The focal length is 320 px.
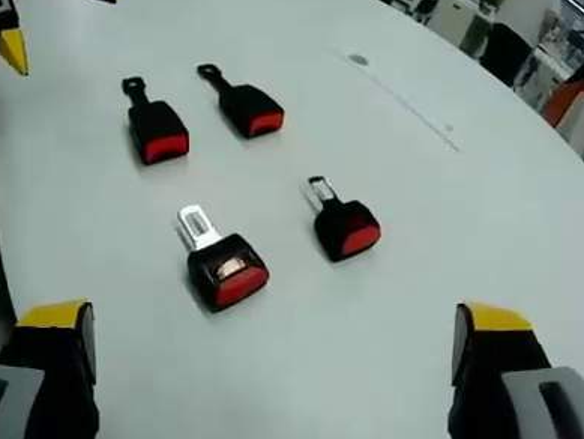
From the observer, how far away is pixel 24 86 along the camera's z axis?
0.300 metres

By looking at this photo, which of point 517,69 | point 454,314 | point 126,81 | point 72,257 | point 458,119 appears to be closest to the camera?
point 72,257

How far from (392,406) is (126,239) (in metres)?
0.267

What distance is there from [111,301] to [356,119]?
15.92 inches

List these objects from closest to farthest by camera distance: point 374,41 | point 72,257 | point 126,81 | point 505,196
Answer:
point 72,257 < point 126,81 < point 505,196 < point 374,41

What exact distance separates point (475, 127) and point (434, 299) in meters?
0.488

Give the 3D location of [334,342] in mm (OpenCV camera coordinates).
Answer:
(36, 103, 252)

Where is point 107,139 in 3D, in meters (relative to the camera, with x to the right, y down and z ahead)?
(-0.202, -0.084, 0.299)

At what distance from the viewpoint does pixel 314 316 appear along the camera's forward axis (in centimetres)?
26.1

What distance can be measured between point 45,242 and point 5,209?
0.065 meters

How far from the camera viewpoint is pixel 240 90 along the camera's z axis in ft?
1.207

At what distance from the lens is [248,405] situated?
203 mm

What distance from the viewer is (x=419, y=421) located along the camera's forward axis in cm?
22.3

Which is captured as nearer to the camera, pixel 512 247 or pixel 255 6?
pixel 512 247

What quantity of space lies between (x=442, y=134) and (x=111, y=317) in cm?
56.9

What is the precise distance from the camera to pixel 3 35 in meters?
0.178

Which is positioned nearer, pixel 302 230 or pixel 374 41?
pixel 302 230

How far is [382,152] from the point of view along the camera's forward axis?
1.403 ft

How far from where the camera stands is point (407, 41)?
83.6cm

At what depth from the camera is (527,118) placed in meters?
0.863

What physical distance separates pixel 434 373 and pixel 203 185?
0.957 ft

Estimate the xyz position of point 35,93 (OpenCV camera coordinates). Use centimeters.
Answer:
(-34.3, -15.8, 29.9)

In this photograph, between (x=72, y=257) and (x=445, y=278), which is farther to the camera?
(x=445, y=278)
